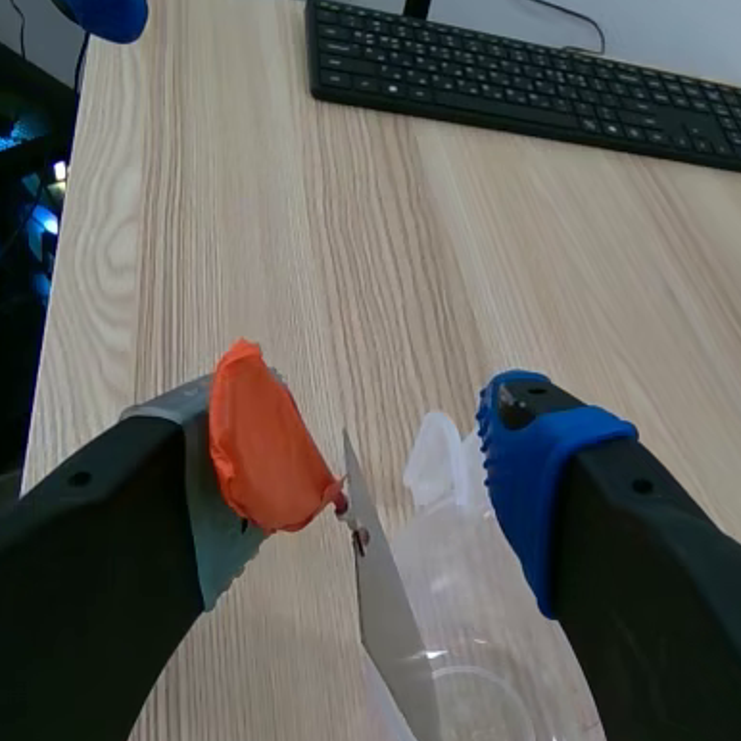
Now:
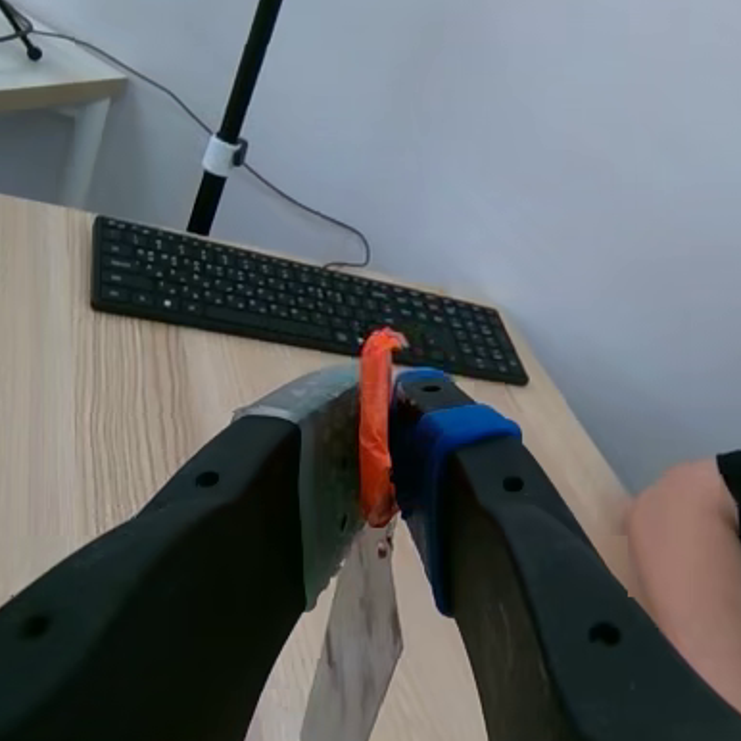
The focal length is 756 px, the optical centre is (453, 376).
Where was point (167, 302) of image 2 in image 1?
[393, 87]
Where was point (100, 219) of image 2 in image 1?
[312, 1]
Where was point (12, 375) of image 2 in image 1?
[238, 165]
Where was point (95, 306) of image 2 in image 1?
[315, 94]
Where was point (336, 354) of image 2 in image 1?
[585, 145]
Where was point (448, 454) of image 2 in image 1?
on the gripper
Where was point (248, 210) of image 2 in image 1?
[461, 8]
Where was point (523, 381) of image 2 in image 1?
out of view
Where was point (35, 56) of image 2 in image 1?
out of view
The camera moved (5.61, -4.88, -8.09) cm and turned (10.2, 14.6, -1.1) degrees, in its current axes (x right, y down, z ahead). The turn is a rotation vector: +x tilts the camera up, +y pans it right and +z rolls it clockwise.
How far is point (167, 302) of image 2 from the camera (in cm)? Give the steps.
Match in image 1: (393, 87)
Lens distortion: small
Without the rotation = (393, 87) rotated by (-10.2, -14.6, 1.1) degrees = (203, 220)
Parallax in y = 220 − 302 = -82 px
Pixels from centre = 220 − 376 = -156 px
Depth = (focal length × move down − pixels from centre × move ahead) ÷ parallax = (756 × (-4.88) − (-156) × (-8.09)) ÷ (-82) = (-3689.28 − 1262.04) ÷ (-82) = -4951.32 ÷ (-82) = 60.4 cm
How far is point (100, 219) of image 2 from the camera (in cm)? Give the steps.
Match in image 1: (312, 1)
Lens distortion: small
Without the rotation = (312, 1) rotated by (-10.2, -14.6, 1.1) degrees = (122, 130)
Parallax in y = 130 − 219 = -89 px
Pixels from centre = 130 − 376 = -246 px
Depth = (focal length × move down − pixels from centre × move ahead) ÷ parallax = (756 × (-4.88) − (-246) × (-8.09)) ÷ (-89) = (-3689.28 − 1990.14) ÷ (-89) = -5679.42 ÷ (-89) = 63.8 cm
